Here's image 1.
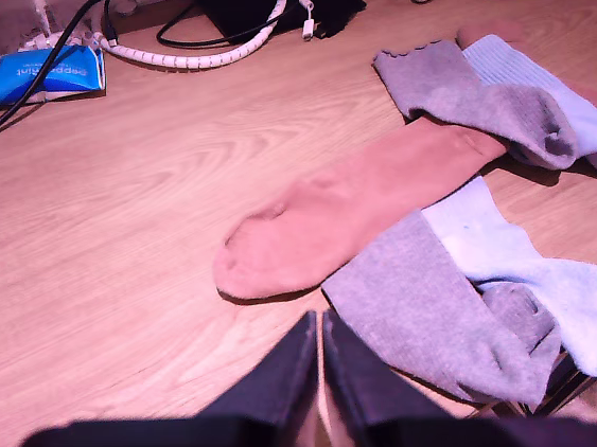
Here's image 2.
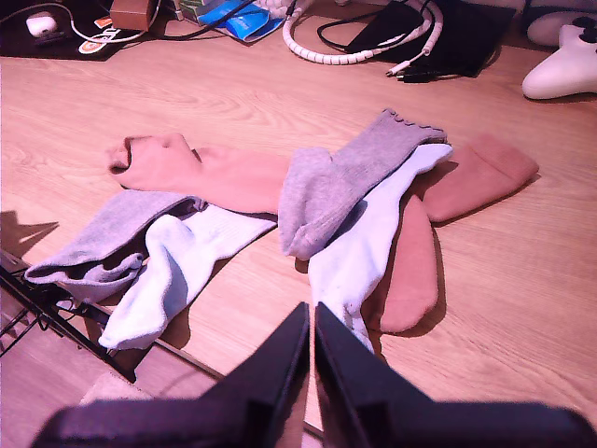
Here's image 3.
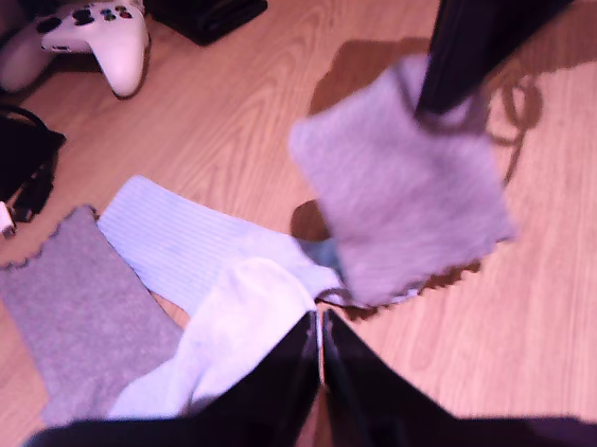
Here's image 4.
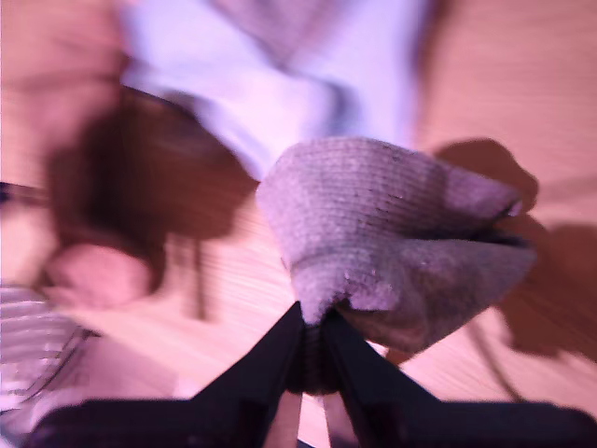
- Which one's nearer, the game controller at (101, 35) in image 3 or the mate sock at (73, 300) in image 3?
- Closer: the mate sock
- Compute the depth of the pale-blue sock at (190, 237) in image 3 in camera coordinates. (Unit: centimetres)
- Close to 32.9 cm.
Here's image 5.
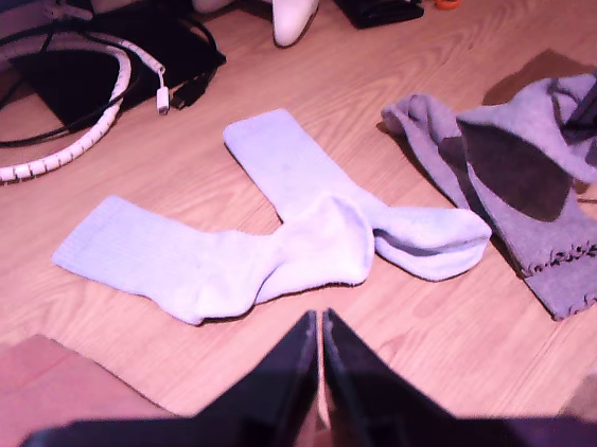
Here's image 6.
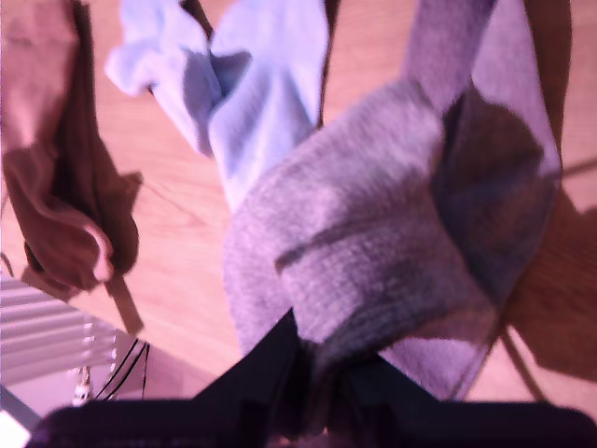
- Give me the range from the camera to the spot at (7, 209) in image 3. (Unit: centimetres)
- 37.6 cm.
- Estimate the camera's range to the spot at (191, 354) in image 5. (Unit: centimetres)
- Roughly 31.6 cm from the viewpoint.
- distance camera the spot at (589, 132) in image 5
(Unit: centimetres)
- About 30.3 cm.
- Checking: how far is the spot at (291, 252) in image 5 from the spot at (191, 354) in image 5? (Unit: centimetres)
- Around 9.4 cm.
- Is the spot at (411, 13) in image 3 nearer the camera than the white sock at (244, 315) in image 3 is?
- no
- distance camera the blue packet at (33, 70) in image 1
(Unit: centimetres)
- 46.9 cm or so.
